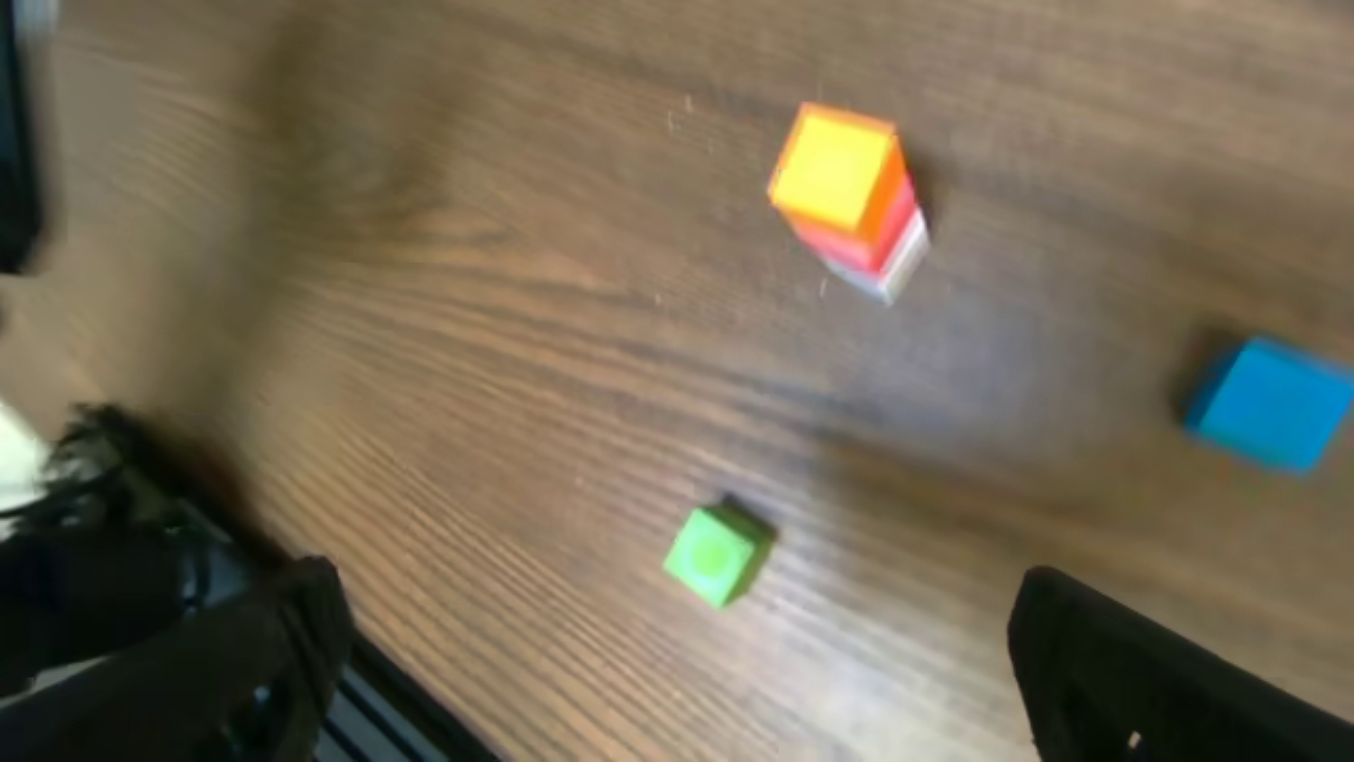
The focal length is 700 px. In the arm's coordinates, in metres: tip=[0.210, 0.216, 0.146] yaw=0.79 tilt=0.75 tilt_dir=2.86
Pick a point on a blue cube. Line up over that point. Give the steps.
Blue cube: pixel (1266, 403)
Going straight down, the gripper lands at: (861, 540)
Error right in the picture ≈ 0.109 m
Error up in the picture ≈ 0.042 m
Picture right, in the arm's axes = (cos(yaw), sin(yaw)) = (cos(0.79), sin(0.79)) = (0.704, 0.710)
Picture up, in the arm's axes = (-sin(yaw), cos(yaw)) = (-0.710, 0.704)
Move = error right · picture right + error up · picture up = 0.109 · (0.704, 0.710) + 0.042 · (-0.710, 0.704) = (0.047, 0.107) m
New position = tip + move = (0.210, 0.216) + (0.047, 0.107) = (0.257, 0.323) m
Length of the move = √(0.047² + 0.107²) = 0.117 m
Already lined up (within 0.02 m)? 0.117 ≥ 0.02, so no
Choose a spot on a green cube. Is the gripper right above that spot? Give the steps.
Green cube: pixel (716, 553)
Going straight down, the gripper lands at: (861, 540)
Error right in the picture ≈ -0.045 m
Error up in the picture ≈ -0.005 m
Picture right, in the arm's axes = (cos(yaw), sin(yaw)) = (cos(0.79), sin(0.79)) = (0.704, 0.710)
Picture up, in the arm's axes = (-sin(yaw), cos(yaw)) = (-0.710, 0.704)
Move = error right · picture right + error up · picture up = -0.045 · (0.704, 0.710) + (-0.005) · (-0.710, 0.704) = (-0.028, -0.035) m
New position = tip + move = (0.210, 0.216) + (-0.028, -0.035) = (0.182, 0.181) m
Length of the move = √((-0.028)² + (-0.035)²) = 0.045 m
Lined up (within 0.02 m)? 0.045 ≥ 0.02, so no
